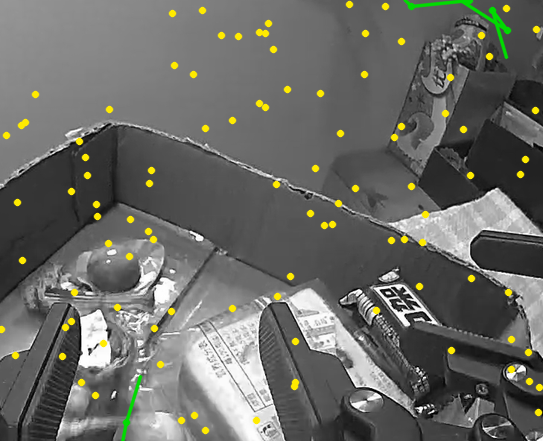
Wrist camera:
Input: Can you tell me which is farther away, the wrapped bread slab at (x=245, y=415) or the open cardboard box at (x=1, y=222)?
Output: open cardboard box
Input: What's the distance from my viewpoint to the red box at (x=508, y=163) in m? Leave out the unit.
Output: 0.699
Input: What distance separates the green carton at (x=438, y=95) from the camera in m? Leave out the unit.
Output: 0.777
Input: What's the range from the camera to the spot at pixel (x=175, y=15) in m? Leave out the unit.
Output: 0.518
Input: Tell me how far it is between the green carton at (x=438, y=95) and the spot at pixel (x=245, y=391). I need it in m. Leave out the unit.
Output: 0.745
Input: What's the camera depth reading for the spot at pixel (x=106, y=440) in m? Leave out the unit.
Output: 0.163
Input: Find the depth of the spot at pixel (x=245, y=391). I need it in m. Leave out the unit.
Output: 0.168
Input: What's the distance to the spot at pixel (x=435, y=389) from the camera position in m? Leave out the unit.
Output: 0.180
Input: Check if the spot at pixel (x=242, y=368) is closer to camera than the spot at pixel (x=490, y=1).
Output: yes
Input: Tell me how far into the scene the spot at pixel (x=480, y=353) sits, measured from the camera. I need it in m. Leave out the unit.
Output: 0.136
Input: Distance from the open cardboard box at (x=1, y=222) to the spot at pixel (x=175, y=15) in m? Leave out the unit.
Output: 0.416
